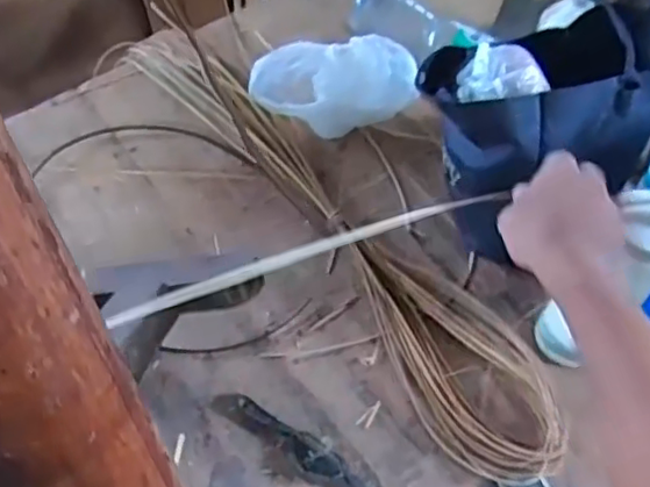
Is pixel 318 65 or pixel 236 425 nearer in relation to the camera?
pixel 236 425

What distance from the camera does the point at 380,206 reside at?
0.849 meters

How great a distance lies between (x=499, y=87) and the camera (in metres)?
0.667

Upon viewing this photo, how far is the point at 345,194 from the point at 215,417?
0.995 ft

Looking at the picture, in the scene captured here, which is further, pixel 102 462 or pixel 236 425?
pixel 236 425

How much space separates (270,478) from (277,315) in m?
0.176

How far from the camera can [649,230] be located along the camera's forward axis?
0.595 meters

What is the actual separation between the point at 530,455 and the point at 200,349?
0.345 m

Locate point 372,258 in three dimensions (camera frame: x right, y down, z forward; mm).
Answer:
(52, 17, 784)

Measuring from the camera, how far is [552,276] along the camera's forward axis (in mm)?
495

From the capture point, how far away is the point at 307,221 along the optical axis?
2.729 feet

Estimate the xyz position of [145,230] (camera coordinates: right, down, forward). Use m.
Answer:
(-0.211, -0.015, 0.828)

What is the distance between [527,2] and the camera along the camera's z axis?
0.990 metres

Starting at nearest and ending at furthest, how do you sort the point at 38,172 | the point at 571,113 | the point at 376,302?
the point at 571,113, the point at 376,302, the point at 38,172

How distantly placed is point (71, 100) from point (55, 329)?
74.1 cm

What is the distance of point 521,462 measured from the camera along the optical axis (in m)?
0.669

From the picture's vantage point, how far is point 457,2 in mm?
1030

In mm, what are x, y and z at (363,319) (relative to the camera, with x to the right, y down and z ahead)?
(41, 82, 771)

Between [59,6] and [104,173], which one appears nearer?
[104,173]

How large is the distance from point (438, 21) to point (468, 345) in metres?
0.450

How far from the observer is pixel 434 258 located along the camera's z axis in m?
0.827

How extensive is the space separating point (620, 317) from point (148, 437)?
30.9 cm

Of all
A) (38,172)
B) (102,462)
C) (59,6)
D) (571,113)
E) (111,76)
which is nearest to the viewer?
(102,462)
